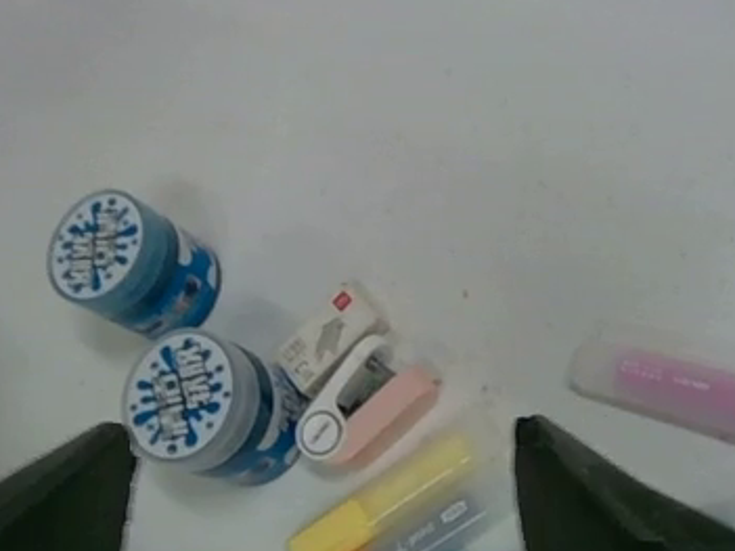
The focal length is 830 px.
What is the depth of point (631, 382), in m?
0.36
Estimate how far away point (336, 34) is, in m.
0.49
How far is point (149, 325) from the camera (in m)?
0.44
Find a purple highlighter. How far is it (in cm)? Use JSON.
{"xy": [725, 403], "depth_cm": 33.9}
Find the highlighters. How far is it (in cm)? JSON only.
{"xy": [380, 505], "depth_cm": 37.5}
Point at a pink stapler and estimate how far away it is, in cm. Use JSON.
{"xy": [369, 422], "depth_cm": 37.9}
